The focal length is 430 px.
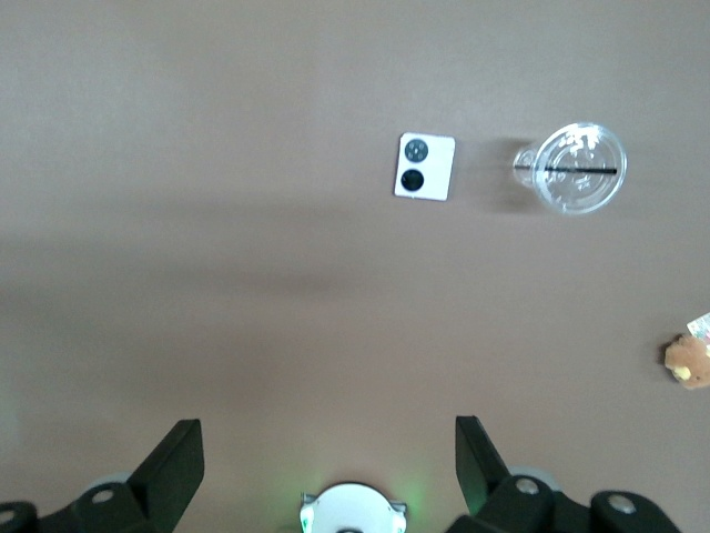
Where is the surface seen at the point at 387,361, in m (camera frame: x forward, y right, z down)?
(0.685, 0.048, 0.148)

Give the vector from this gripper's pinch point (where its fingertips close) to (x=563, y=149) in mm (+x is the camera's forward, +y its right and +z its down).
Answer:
(297, 233, -188)

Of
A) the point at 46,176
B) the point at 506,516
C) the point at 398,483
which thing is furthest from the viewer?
the point at 398,483

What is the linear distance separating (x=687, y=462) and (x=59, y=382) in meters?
1.063

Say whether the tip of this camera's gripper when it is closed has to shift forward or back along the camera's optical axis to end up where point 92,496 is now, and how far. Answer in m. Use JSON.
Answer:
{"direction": "back", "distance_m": 0.062}

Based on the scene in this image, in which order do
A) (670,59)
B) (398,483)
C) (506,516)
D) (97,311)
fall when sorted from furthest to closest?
(398,483)
(97,311)
(670,59)
(506,516)

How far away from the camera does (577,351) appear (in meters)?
0.661

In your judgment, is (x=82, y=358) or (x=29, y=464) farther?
(x=29, y=464)

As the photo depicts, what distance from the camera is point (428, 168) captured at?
1.971 ft

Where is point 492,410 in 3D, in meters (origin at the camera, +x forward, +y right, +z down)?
(0.696, 0.219, 0.231)

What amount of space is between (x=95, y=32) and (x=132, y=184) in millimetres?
207

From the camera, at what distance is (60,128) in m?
0.618

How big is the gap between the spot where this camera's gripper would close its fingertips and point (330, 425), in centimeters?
59.6

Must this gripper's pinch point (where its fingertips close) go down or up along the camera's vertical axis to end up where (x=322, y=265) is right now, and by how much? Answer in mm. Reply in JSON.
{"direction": "up", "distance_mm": 63}

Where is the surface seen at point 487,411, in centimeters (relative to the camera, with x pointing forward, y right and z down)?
(69.8, 21.2, 23.3)

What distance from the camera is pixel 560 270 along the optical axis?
2.067 feet

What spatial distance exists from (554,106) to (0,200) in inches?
32.37

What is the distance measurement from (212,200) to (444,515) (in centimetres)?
66.5

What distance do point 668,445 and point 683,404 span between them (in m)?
0.077

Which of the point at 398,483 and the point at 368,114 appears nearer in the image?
the point at 368,114

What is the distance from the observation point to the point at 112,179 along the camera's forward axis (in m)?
0.634

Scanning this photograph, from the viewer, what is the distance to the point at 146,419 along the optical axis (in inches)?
29.16

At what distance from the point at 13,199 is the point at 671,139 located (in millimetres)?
954

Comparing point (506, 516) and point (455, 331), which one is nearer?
point (506, 516)

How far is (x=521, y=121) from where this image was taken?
580 millimetres

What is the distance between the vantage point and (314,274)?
655mm

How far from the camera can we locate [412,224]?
2.054 feet
